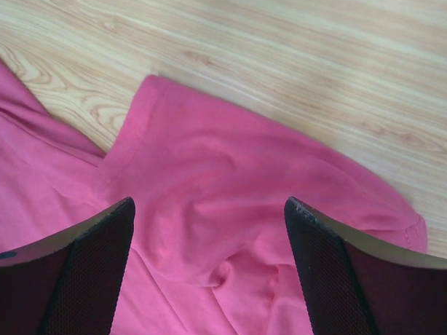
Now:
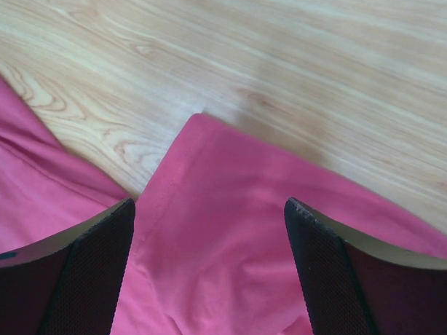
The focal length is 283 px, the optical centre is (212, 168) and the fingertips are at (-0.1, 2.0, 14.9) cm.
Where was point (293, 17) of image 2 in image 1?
out of view
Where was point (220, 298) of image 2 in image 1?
[174, 231]
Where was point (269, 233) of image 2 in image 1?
[216, 176]
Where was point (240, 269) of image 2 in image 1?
[191, 207]
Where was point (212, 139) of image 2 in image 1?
[164, 96]
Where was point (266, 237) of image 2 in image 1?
[215, 179]
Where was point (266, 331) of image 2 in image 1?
[210, 256]
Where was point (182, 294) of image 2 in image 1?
[140, 227]
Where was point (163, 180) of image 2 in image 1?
[128, 135]
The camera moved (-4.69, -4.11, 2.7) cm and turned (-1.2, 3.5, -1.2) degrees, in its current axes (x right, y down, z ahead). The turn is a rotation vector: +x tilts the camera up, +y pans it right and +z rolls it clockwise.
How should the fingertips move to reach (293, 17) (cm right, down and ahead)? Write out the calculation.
Same point in image 1: out of view, so can't triangulate
Depth by eye ≈ 16.4 cm
Right of the camera = (x - centre x) * depth / focal length = (293 - 212) * 16.4 / 283 = 4.7 cm
Down from the camera = (y - centre y) * depth / focal length = (17 - 168) * 16.4 / 283 = -8.8 cm
Offset = (right, down, depth) - fingertips = (4.7, -8.8, 16.4) - (-0.1, 2.0, 14.9) = (4.8, -10.8, 1.5) cm
Between the fingers? no
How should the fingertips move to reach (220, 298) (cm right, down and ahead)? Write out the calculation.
Same point in image 1: (174, 231)
Lens distortion: small
Corrected for the turn = (174, 231) rotated by (1.2, -3.5, 1.2) degrees = (155, 224)
Disparity in y = 224 - 298 = -74 px
Pixels from centre = 224 - 168 = 56 px
Depth = (focal length * move down - pixels from centre * move ahead) / disparity = (283 * (-4.11) - 56 * 2.7) / (-74) = (-1163.13 - 151.2) / (-74) = -1314.33 / (-74) = 17.8 cm
Right of the camera = (x - centre x) * depth / focal length = (220 - 212) * 17.8 / 283 = 0.5 cm
Down from the camera = (y - centre y) * depth / focal length = (298 - 168) * 17.8 / 283 = 8.2 cm
Offset = (right, down, depth) - fingertips = (0.5, 8.2, 17.8) - (-0.1, 2.0, 14.9) = (0.6, 6.2, 2.9) cm
Between the fingers? no
